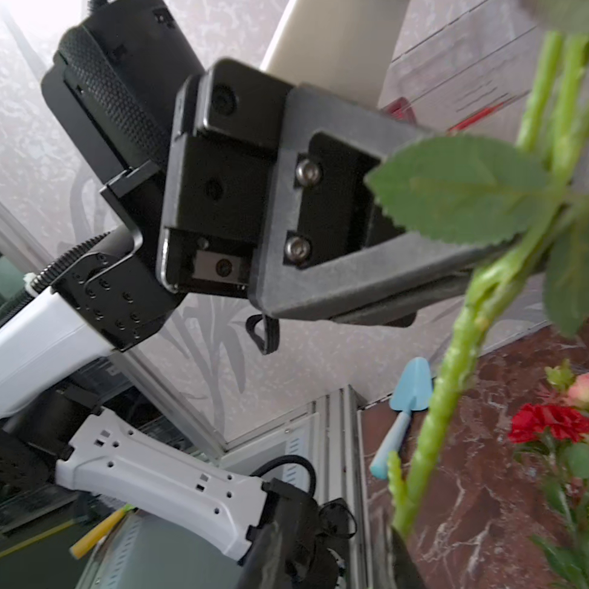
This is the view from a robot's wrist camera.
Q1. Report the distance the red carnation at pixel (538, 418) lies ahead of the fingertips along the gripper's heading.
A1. The red carnation at pixel (538, 418): 25.1 cm.

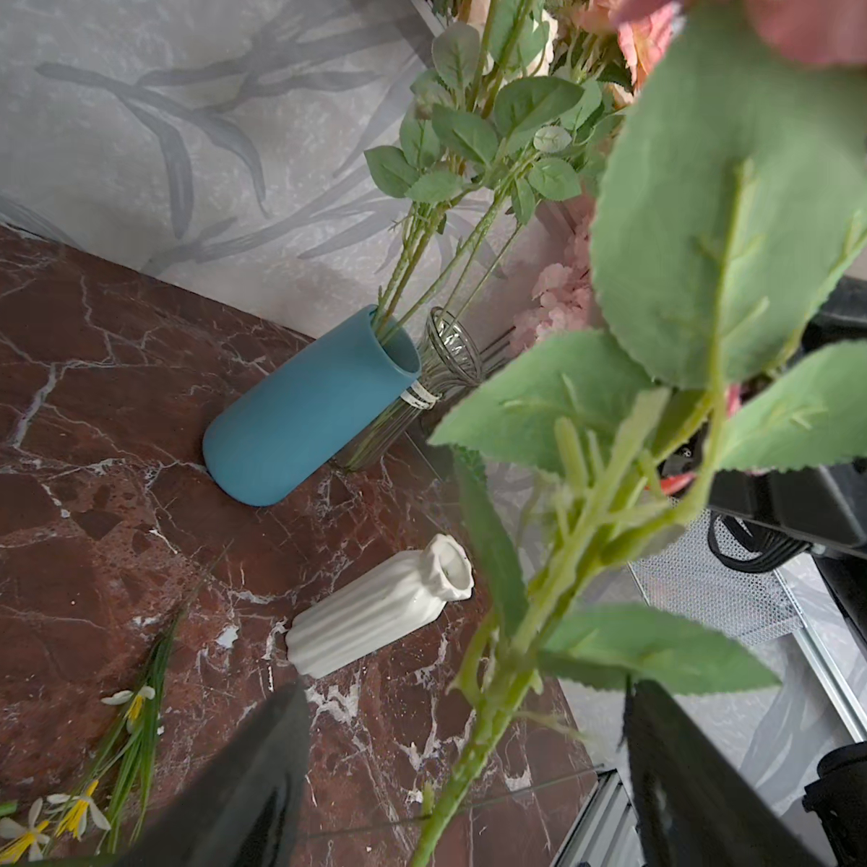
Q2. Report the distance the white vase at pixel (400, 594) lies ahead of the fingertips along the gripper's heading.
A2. The white vase at pixel (400, 594): 22.9 cm.

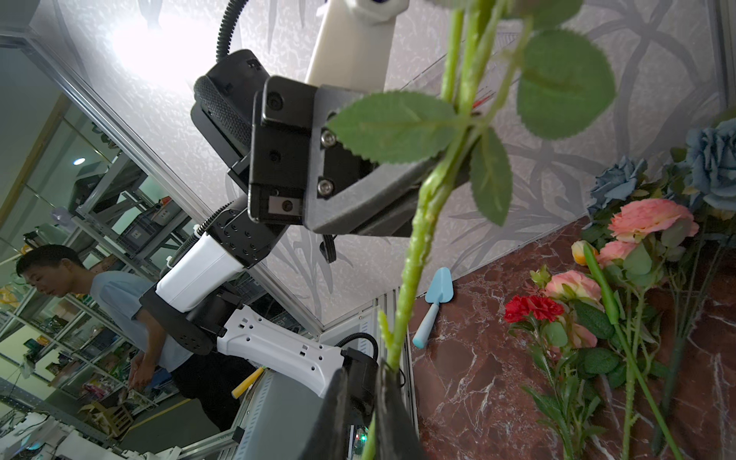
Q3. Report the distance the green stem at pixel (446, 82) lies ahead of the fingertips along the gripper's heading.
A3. The green stem at pixel (446, 82): 1.9 cm.

